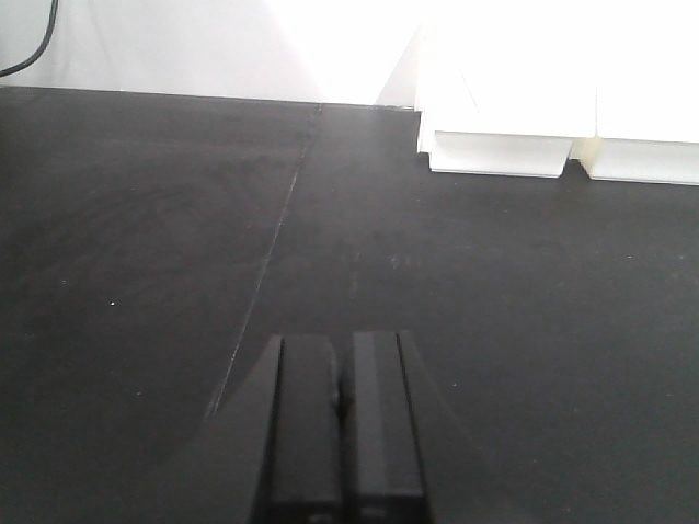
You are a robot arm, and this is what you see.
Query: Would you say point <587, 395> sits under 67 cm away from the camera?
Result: yep
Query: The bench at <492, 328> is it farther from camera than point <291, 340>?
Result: yep
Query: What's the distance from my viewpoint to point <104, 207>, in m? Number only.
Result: 0.469
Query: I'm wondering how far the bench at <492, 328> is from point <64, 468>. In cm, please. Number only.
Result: 25.6
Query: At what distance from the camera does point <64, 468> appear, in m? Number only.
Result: 0.263
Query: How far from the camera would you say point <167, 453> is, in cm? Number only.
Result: 27.2
